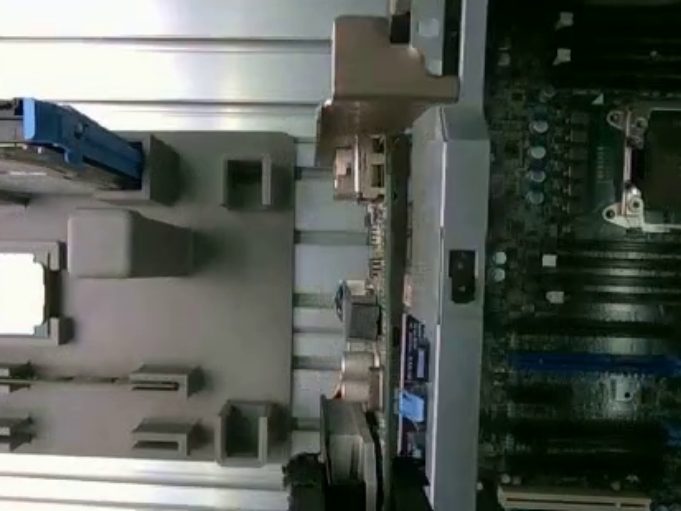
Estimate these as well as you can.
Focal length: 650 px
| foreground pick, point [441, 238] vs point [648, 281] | Point [441, 238]. |
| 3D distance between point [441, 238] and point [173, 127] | 0.237 metres. |
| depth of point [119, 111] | 0.415 metres. |
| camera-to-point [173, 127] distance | 0.413 metres. |
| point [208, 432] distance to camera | 0.401 metres. |
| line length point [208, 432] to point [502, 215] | 0.224 metres. |
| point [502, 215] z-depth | 0.387 metres. |
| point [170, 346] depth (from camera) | 0.404 metres. |
